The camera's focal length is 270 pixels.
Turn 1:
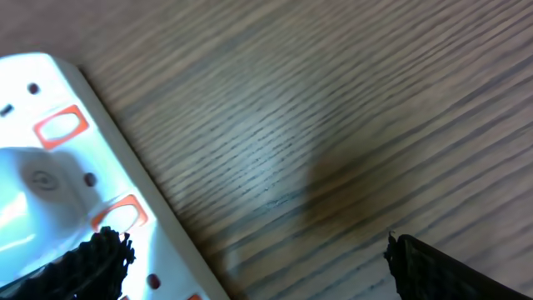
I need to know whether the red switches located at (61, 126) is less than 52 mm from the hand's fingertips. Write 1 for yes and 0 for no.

0

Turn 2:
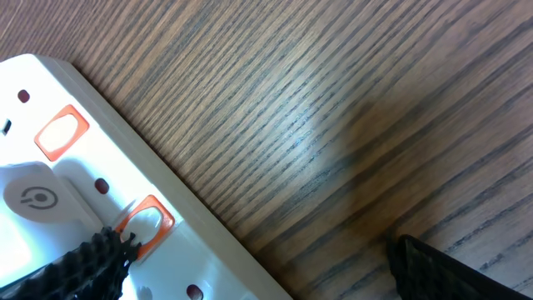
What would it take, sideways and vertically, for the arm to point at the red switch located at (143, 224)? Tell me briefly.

About 46 mm to the left and 2 mm up.

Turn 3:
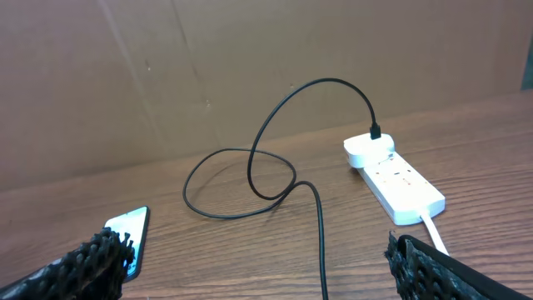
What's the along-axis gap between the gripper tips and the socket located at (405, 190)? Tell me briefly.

Something like 215 mm.

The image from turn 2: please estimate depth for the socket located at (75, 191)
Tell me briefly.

Roughly 101 mm.

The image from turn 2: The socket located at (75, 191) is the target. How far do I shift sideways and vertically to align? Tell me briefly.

71 mm to the left and 14 mm up should do it.

